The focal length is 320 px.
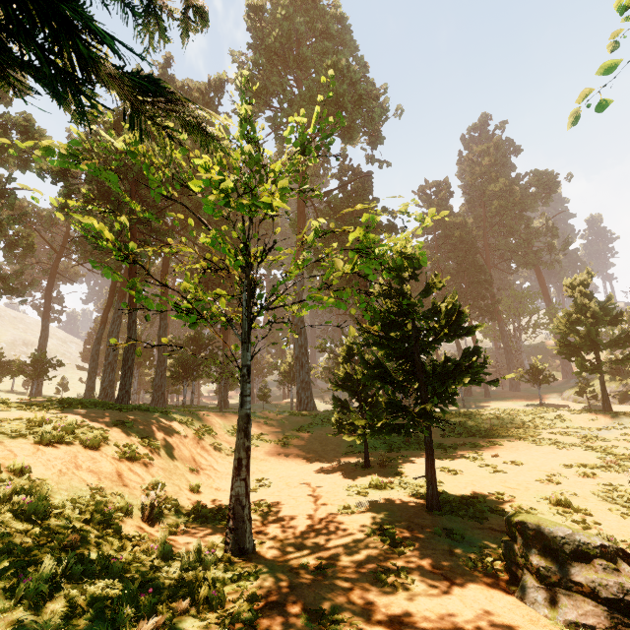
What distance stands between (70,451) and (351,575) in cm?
901

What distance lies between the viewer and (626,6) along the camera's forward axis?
480cm

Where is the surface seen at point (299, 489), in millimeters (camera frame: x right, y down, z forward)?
(-600, 6869, 12383)

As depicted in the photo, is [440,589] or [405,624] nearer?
[405,624]

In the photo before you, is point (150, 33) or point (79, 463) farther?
point (79, 463)

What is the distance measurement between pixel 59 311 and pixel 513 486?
7207 centimetres

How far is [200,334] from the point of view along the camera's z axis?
36938 millimetres

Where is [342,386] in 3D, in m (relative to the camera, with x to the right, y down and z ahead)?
(1.40, 3.68, 16.25)

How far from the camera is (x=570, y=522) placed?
8.71 meters

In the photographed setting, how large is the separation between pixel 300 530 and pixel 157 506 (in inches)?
168

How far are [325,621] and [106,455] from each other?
9.14 metres

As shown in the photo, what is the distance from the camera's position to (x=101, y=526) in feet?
23.5

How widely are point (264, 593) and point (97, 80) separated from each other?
776cm

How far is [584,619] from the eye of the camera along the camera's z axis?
491cm

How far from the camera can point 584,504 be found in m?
9.80

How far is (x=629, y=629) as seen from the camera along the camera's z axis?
4.75 m

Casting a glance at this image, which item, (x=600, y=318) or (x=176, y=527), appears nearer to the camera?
(x=176, y=527)

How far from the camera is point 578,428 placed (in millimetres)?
21578

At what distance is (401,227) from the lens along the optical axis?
37.0 meters

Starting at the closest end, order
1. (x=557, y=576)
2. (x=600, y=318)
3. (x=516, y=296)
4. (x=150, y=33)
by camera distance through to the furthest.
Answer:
(x=150, y=33), (x=557, y=576), (x=600, y=318), (x=516, y=296)

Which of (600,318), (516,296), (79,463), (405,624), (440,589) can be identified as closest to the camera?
(405,624)

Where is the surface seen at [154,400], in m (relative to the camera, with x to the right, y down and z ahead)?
(-13.84, 7.32, 27.09)

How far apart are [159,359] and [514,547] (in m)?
28.0
